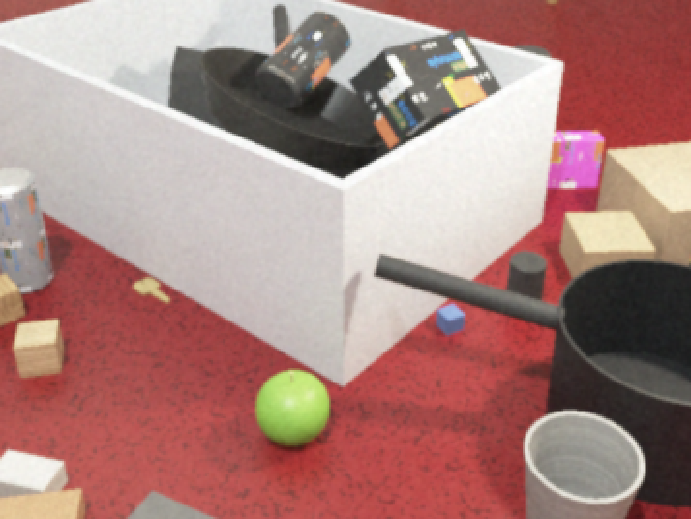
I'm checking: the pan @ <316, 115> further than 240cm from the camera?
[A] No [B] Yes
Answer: A
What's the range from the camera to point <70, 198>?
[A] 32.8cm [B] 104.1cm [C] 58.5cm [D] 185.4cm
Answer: B
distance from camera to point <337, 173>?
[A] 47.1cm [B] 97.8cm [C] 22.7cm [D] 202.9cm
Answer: B
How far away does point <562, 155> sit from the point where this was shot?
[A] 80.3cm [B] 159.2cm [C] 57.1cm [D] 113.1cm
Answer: D
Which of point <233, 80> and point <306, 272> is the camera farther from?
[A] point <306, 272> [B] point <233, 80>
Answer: B
